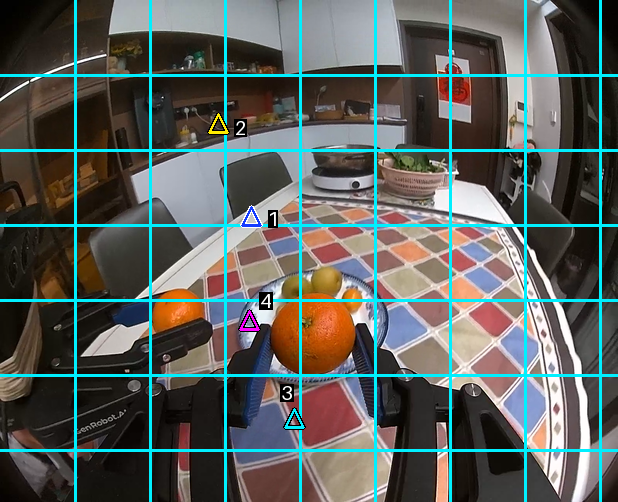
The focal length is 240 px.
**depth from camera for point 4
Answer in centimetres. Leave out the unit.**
34.5

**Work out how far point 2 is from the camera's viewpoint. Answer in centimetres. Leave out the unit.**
138.1

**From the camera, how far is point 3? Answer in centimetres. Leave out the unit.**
22.9

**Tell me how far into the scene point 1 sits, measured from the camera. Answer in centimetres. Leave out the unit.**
71.1

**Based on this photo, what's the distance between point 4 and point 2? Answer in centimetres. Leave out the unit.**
161.7

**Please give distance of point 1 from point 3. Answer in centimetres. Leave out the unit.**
60.5

